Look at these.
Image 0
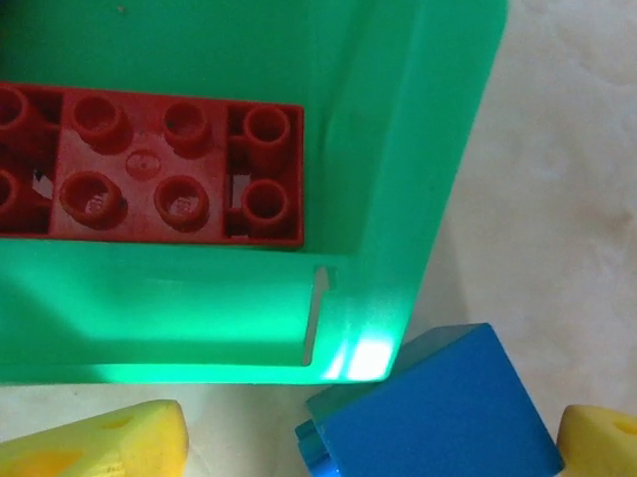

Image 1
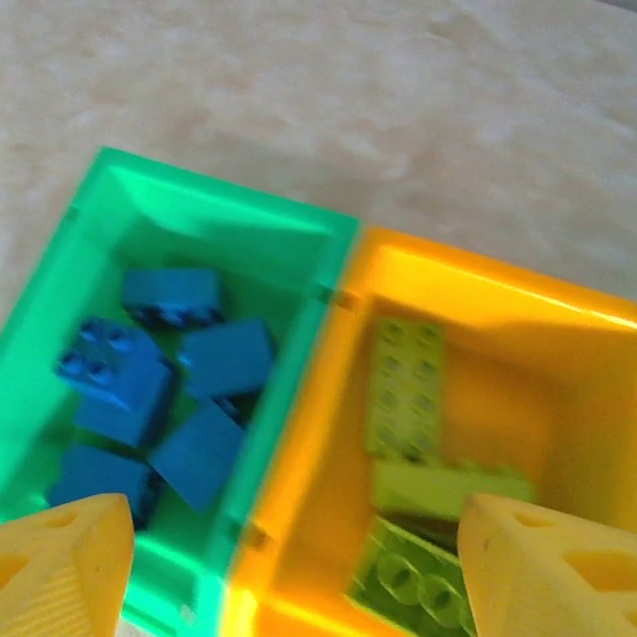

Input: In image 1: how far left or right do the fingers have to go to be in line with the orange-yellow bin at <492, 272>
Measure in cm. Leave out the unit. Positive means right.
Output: 7.4
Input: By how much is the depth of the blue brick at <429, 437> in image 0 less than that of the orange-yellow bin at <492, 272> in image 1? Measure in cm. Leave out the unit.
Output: 11.0
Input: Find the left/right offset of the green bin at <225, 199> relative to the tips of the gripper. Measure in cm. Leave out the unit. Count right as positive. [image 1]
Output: -2.7
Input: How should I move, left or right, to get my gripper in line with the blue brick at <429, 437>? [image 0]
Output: right
